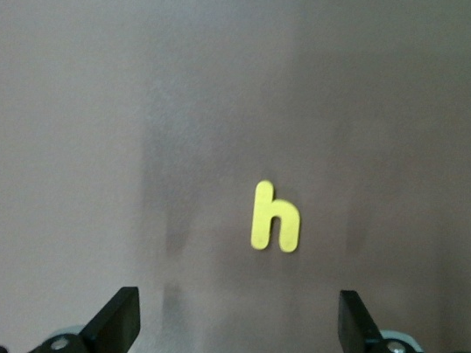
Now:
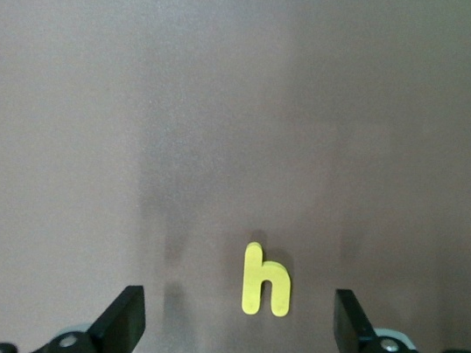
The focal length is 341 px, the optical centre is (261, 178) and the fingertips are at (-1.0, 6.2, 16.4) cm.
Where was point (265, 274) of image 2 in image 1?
[275, 210]
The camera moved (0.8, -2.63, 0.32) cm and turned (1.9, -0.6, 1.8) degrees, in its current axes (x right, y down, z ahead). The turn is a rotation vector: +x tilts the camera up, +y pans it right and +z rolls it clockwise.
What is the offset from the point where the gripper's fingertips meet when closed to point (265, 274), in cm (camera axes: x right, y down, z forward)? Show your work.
Same point in image 1: (275, 210)
Lens distortion: small
With the camera's turn undone = (275, 210) rotated by (-1.9, 0.6, -1.8) degrees = (280, 221)
Disparity in y = 221 − 274 = -53 px
Pixels from centre = 221 − 178 = 43 px
Depth = (focal length × move down − pixels from centre × move ahead) ÷ disparity = (341 × (-2.63) − 43 × 0.32) ÷ (-53) = (-896.83 − 13.76) ÷ (-53) = -910.59 ÷ (-53) = 17.2 cm
Right of the camera = (x − centre x) × depth ÷ focal length = (265 − 261) × 17.2 ÷ 341 = 0.2 cm
Down from the camera = (y − centre y) × depth ÷ focal length = (274 − 178) × 17.2 ÷ 341 = 4.8 cm
Offset = (right, down, depth) − fingertips = (0.2, 4.8, 17.2) − (-1.0, 6.2, 16.4) = (1.2, -1.4, 0.8) cm
Would the fingertips close on that exact spot? maybe
